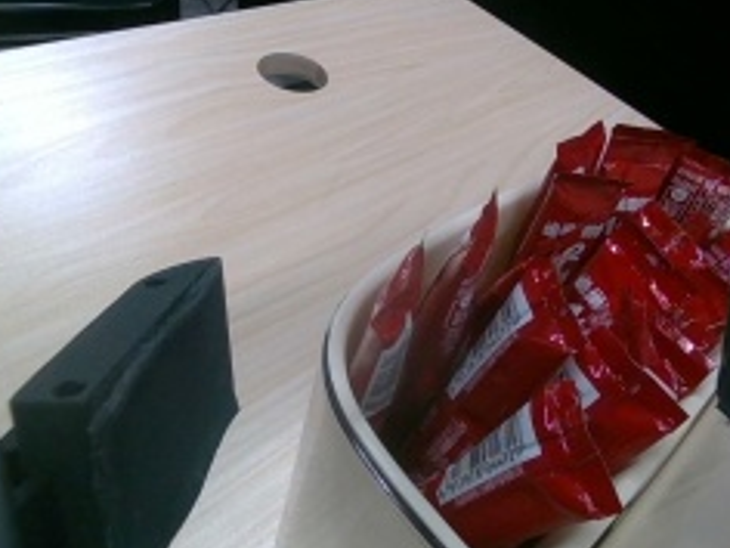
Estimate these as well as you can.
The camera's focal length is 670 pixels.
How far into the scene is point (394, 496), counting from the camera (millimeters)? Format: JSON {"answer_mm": 129}
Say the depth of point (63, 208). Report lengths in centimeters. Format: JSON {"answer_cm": 33.9}
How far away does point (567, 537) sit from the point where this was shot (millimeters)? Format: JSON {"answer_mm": 133}
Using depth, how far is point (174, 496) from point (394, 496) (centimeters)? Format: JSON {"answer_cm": 5.6}
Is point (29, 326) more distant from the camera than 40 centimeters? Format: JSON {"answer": false}
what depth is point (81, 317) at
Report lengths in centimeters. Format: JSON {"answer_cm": 30.1}
